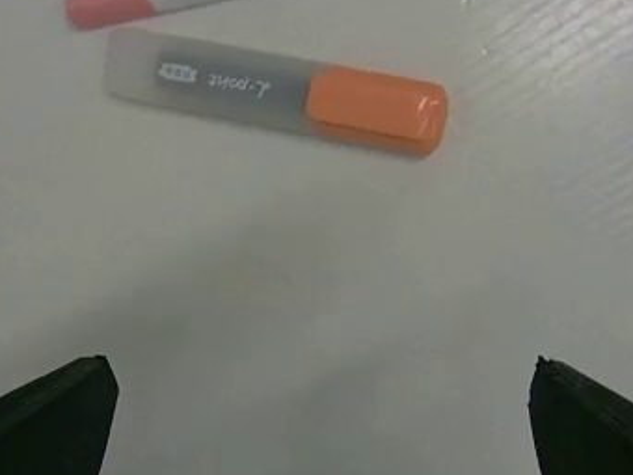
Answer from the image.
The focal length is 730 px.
> Distance, the spot at (x=479, y=108) to the orange-capped highlighter @ (x=285, y=95)? Roughly is fine.
roughly 66 millimetres
> I want to know how far the spot at (x=120, y=71) is from the camera. Roughly is fine.
roughly 269 millimetres
> Give the depth of the spot at (x=317, y=2) relative to the camera. Roughly is fine.
roughly 254 millimetres
